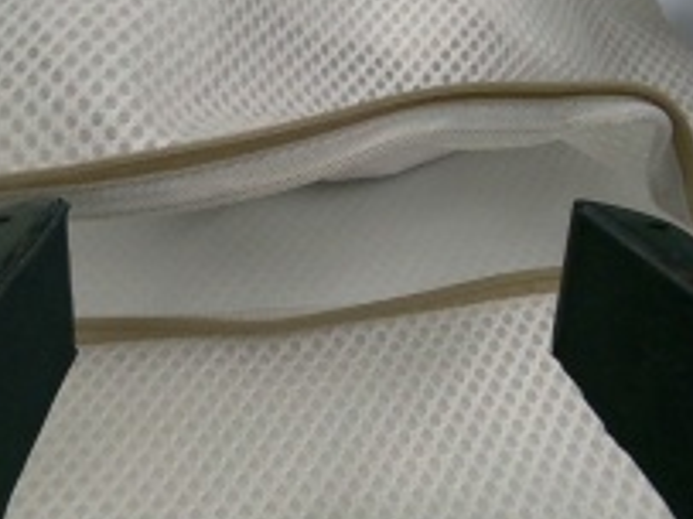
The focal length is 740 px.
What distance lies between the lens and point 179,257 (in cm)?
19.5

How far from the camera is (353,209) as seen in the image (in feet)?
0.703

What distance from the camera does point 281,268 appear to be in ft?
0.654

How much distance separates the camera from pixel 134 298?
0.610ft

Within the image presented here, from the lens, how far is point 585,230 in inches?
3.92

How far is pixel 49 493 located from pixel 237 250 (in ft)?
0.259

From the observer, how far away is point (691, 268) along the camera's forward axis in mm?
87

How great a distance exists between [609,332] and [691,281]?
1.4 centimetres

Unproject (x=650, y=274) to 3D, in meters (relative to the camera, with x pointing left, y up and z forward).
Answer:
(-0.033, -0.002, 0.088)

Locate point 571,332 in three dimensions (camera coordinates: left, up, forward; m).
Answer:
(-0.029, -0.009, 0.103)

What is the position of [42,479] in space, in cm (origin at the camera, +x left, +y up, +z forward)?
(6.2, -4.5, 14.7)

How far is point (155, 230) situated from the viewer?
19.8cm

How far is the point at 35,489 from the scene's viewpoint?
146 mm

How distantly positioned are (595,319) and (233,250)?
11.9cm

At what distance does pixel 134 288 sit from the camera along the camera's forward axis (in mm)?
188
